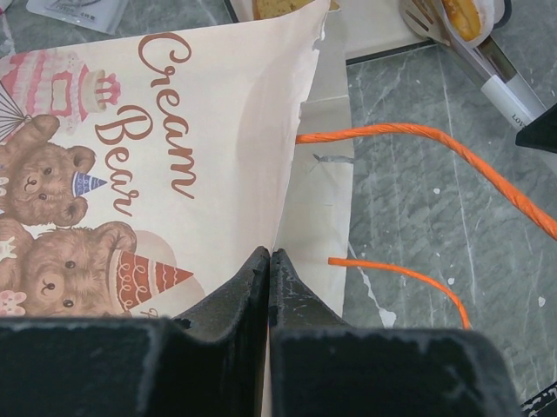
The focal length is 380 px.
Next: the spot at pixel 108,233 or the spot at pixel 541,95, which is closer to the camera?

spot at pixel 108,233

The spot at pixel 65,287 and the spot at pixel 294,302: distance, in inches? Number only.

7.9

Estimate the camera's range to the spot at pixel 346,29. Measure in inches. Number only.

16.6

How far is the spot at pixel 346,29 located from the spot at pixel 108,233, in inches? Number only.

13.4

Give me the depth of the spot at pixel 18,168. Measure in inches. Number only.

10.2

From this vantage point, how far off is the spot at pixel 294,302, in inches? Number only.

3.6

